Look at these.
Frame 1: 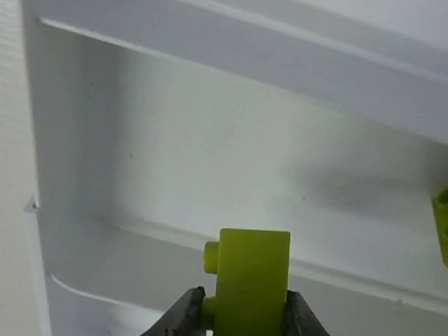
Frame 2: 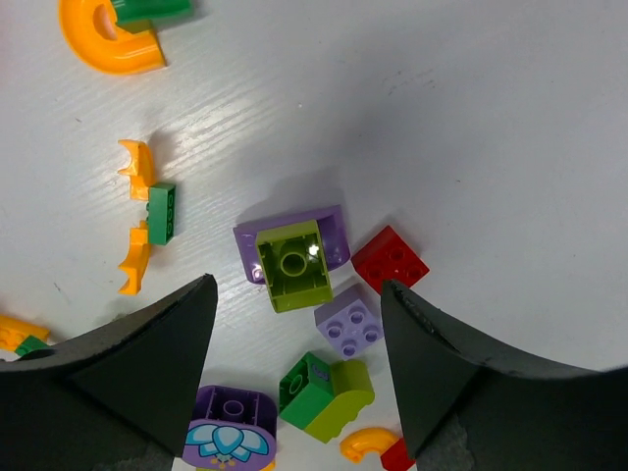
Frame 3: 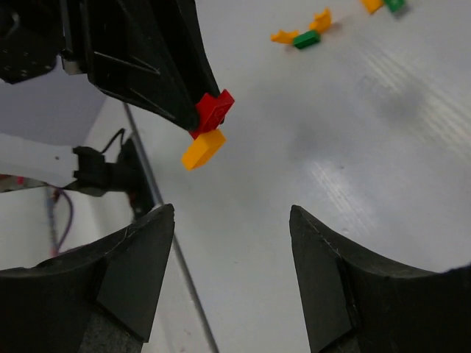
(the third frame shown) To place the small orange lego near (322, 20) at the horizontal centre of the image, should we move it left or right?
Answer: left
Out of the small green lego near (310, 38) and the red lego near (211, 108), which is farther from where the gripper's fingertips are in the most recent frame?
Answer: the small green lego
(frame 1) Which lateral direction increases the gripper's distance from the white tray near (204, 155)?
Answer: right
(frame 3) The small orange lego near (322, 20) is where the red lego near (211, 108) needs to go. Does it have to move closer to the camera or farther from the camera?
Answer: farther
